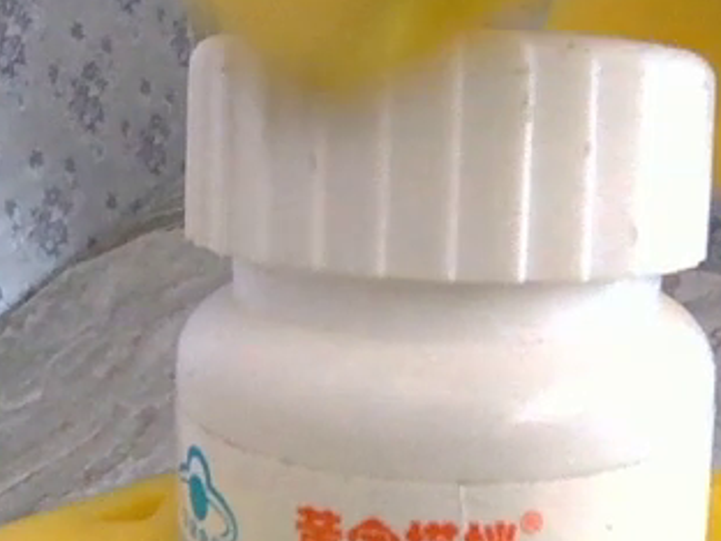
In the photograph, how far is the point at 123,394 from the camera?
0.523 meters

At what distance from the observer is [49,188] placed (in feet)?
1.969

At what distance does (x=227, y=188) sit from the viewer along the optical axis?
6.2cm

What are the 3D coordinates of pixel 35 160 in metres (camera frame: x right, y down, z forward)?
(-0.205, -0.070, 0.583)

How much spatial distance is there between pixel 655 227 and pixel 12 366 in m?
0.536

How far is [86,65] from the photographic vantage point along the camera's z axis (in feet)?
1.983

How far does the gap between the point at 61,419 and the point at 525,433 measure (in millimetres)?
488

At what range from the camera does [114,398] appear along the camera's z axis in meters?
0.520

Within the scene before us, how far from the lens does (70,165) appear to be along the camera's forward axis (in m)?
0.613

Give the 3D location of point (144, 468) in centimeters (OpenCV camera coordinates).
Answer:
(-10.9, 9.9, 47.9)

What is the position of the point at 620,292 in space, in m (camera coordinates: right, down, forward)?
(0.018, 0.001, 0.062)

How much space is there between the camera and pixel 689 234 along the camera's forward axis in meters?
0.063

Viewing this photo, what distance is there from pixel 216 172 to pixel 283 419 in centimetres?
1.7

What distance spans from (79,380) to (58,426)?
3.5 cm

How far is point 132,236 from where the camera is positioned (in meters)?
0.652

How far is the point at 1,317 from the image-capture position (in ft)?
1.912

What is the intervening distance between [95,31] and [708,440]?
59.9 cm
